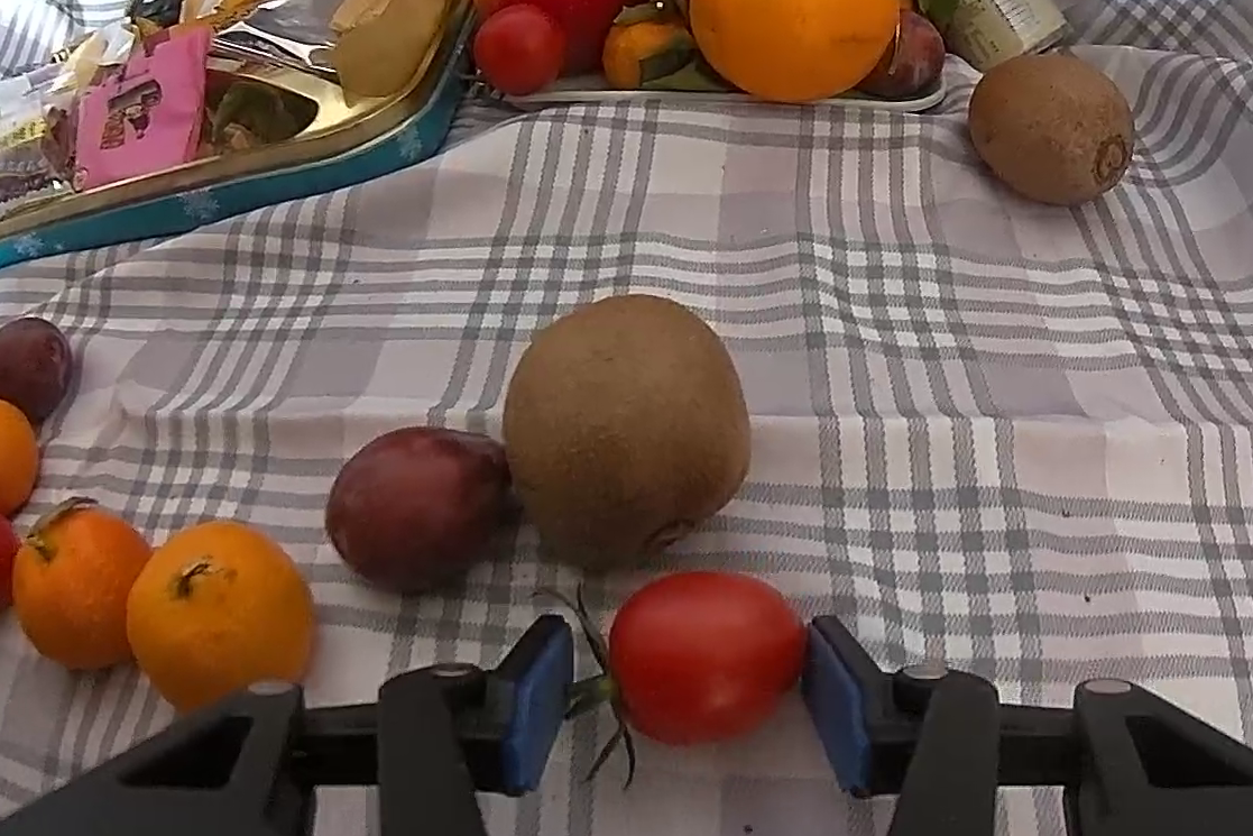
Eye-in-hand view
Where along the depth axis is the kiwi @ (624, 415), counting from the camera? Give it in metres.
0.164 metres.
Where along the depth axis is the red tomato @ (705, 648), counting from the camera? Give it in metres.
0.138 metres.
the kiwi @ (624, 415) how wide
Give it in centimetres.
5.3 centimetres.
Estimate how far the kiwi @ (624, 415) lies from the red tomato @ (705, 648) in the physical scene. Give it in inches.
2.0 inches.
